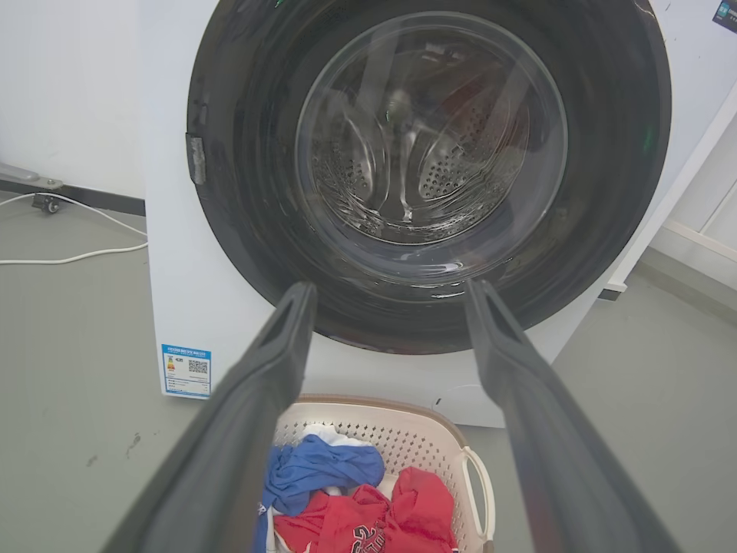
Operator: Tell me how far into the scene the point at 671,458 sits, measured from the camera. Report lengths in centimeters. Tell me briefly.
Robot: Somewhere near 75.3 cm.
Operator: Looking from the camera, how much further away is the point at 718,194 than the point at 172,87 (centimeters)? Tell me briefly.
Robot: 96.3 cm behind.
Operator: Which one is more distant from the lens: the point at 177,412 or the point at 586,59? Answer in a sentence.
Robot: The point at 177,412, it's more distant.
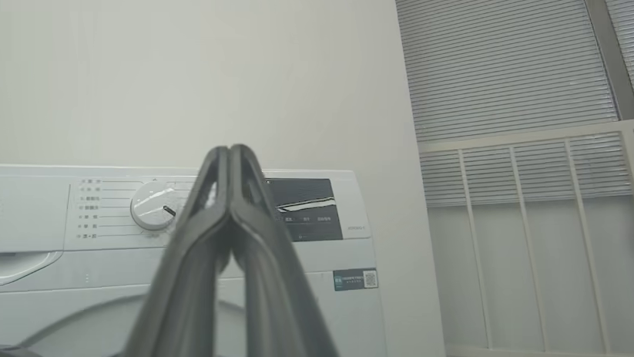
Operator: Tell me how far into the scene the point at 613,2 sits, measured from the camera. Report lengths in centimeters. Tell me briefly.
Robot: Somewhere near 136.7 cm.
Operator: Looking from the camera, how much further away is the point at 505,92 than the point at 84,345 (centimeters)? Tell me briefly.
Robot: 114.0 cm behind.
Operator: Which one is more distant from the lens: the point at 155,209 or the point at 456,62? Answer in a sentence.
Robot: The point at 456,62, it's more distant.
